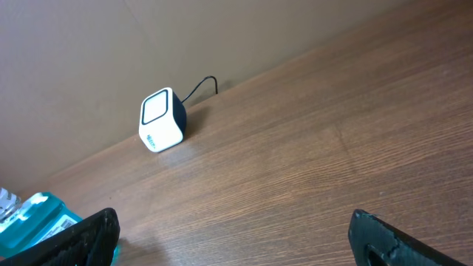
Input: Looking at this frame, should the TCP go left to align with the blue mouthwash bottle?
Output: yes
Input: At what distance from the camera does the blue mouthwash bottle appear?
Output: 28.3 centimeters
